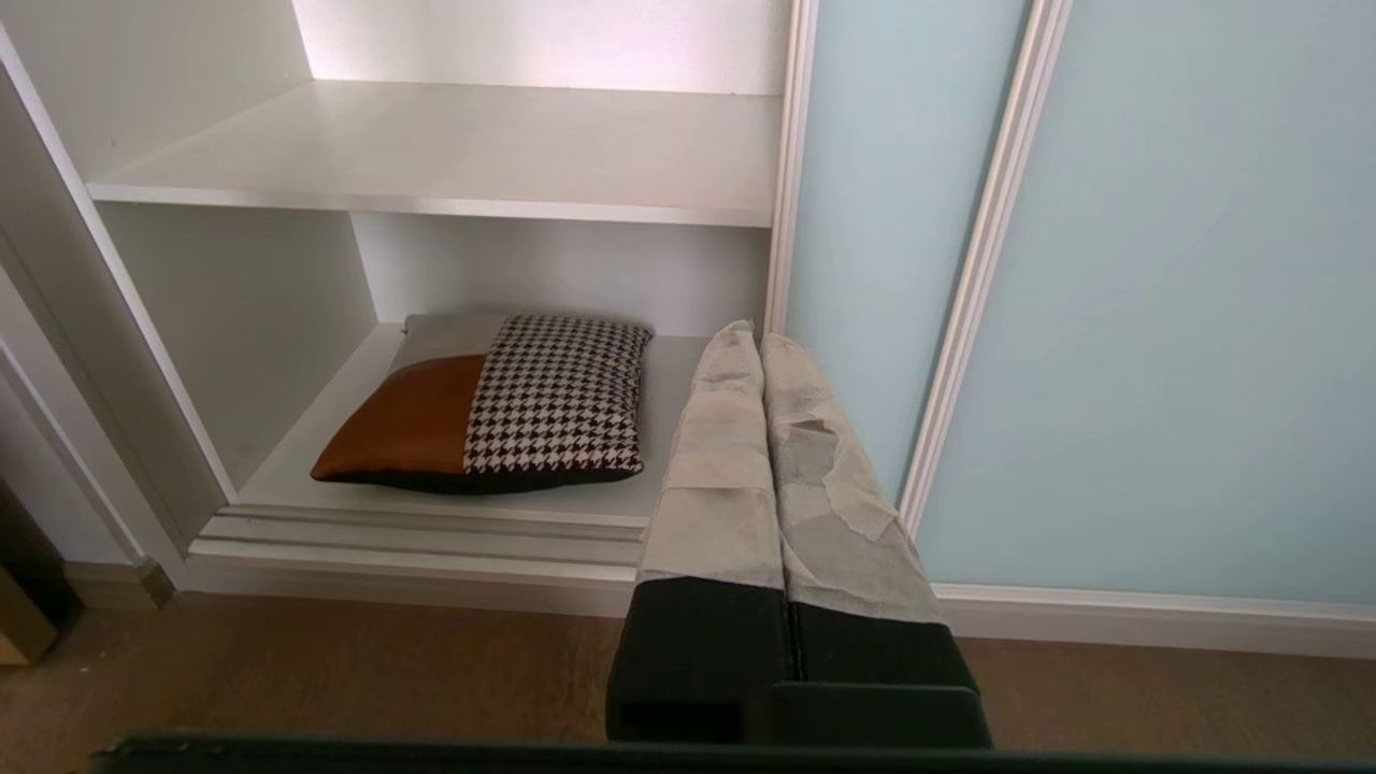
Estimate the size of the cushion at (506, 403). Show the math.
Physical size ≈ 39.1 cm
Opposite edges: (368, 399), (638, 408)
Size in pixels = √((638 - 368)² + (408 - 399)²) = 270 px
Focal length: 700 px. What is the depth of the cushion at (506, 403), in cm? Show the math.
Distance from the camera = focal length · physical size / size in pixels = 700 · 39.1 / 270 = 101.4 cm
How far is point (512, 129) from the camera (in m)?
0.904
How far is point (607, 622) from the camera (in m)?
0.933
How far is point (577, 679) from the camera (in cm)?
86.9
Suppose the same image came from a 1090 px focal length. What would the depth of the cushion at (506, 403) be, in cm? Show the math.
Distance from the camera = focal length · physical size / size in pixels = 1090 · 39.1 / 270 = 157.8 cm
